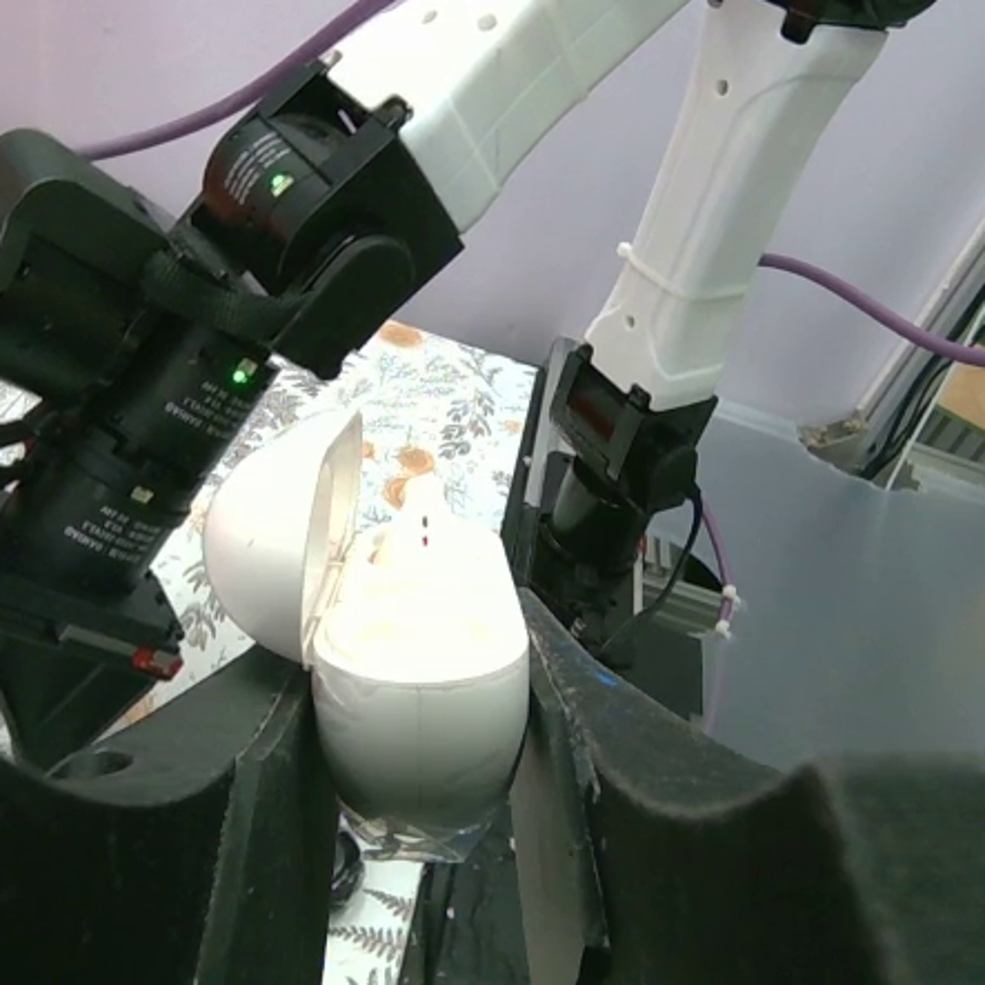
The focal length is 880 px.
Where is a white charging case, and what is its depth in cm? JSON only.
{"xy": [410, 632], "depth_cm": 9.6}
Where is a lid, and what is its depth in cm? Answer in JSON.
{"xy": [281, 516], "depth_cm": 10.2}
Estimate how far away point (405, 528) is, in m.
0.12
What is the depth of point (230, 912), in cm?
6.2
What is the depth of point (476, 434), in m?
0.67
